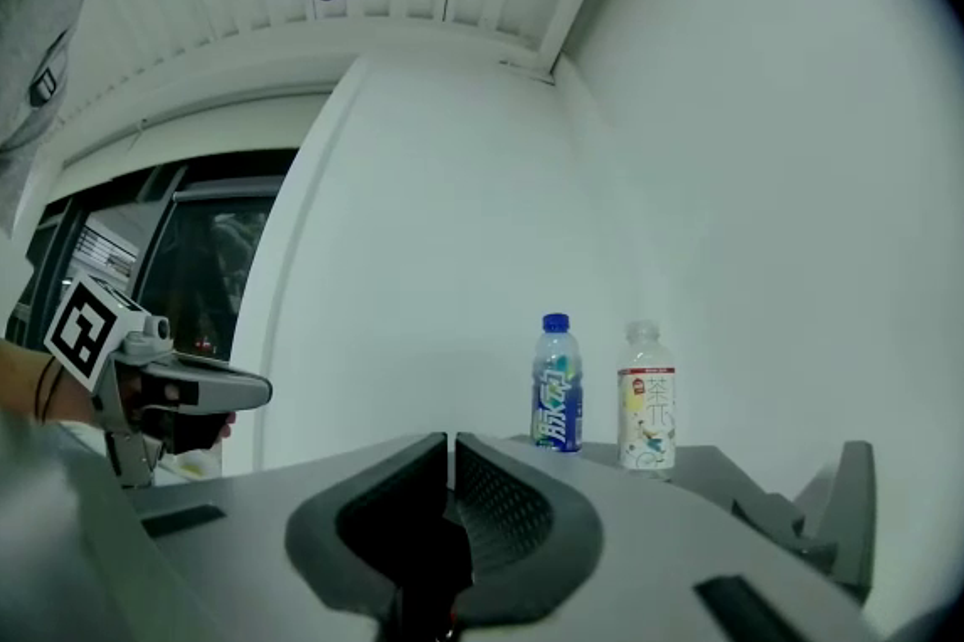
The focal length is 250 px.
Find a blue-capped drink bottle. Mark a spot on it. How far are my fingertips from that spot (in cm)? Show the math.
Where the fingertips would meet: at (437, 433), depth ≈ 10.7 cm
Blue-capped drink bottle: at (554, 384), depth ≈ 31.2 cm
Forward = object depth - fingertip depth = 31.2 - 10.7 = 20.5 cm
Right of the fingertips ≈ 13.9 cm
Down from the fingertips ≈ 3.9 cm
Straight-line distance = √(forward² + right² + down²) = √(20.5² + 13.9² + 3.9²) = 25.1 cm
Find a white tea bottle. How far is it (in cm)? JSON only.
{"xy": [646, 400], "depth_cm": 22.3}
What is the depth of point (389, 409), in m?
0.54
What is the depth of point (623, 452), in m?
0.23
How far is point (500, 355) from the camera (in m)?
0.61
